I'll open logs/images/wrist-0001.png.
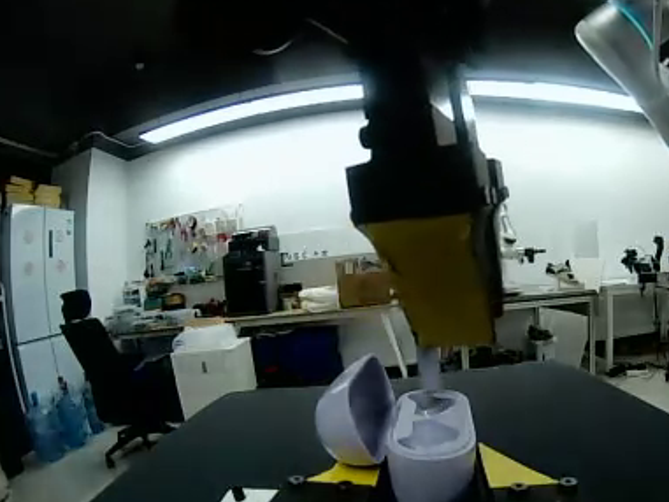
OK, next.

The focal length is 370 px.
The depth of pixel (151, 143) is 11.8 feet.
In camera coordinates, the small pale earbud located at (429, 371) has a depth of 0.3 feet.
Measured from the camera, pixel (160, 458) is 1.3 feet away.
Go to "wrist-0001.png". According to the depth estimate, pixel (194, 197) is 11.5 feet from the camera.
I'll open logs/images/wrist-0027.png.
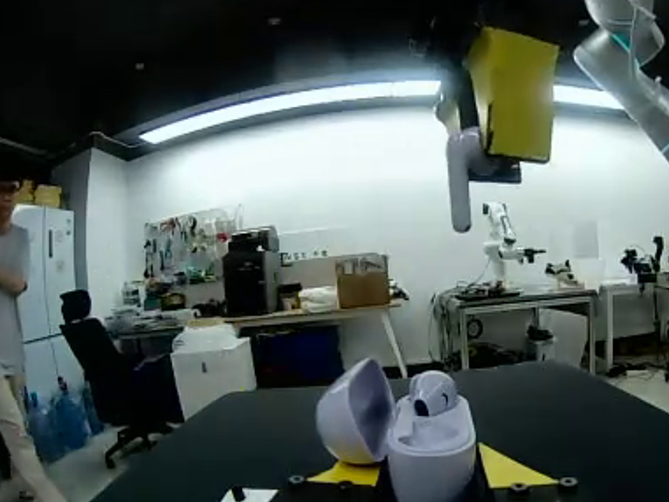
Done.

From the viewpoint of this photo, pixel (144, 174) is 12.1 feet away.
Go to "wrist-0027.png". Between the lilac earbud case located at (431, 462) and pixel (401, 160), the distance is 10.6 feet.
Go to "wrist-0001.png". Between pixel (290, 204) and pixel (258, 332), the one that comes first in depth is pixel (258, 332).
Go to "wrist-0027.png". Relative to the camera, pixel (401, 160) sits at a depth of 10.3 feet.
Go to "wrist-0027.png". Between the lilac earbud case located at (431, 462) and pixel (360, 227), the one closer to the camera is the lilac earbud case located at (431, 462).
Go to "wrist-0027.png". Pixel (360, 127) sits 10.7 feet from the camera.
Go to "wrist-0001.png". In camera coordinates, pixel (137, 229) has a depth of 11.9 feet.
